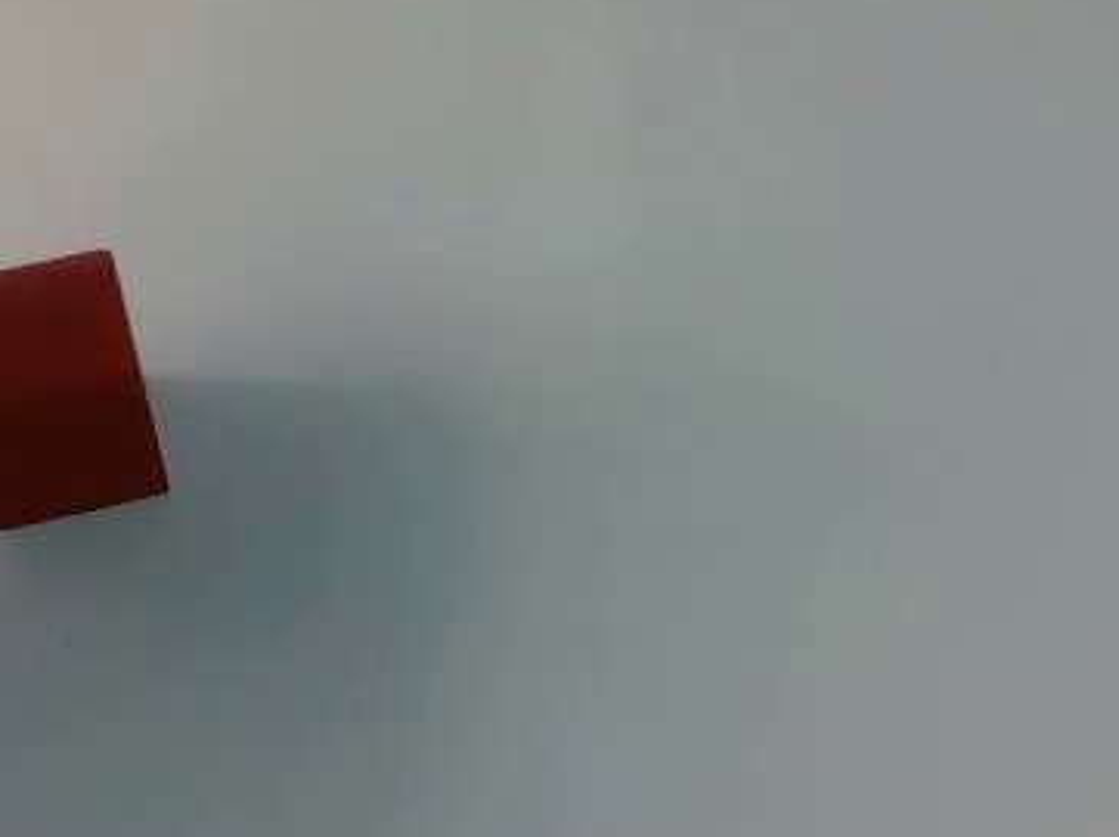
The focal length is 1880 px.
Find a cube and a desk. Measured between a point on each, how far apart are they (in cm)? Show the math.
Cube: pixel (48, 385), depth ~ 48.0 cm
Desk: pixel (754, 354), depth ~ 54.2 cm
Gap across the image ~ 19.0 cm
Depth gap = 54.2 - 48.0 = 6.2 cm
Straight-line distance = sqrt(gap across the image**2 + depth gap**2) = sqrt(19.0**2 + 6.2**2) = 20.0 cm
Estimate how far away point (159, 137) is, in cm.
62.9
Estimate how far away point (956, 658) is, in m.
0.463
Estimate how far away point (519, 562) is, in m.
0.493
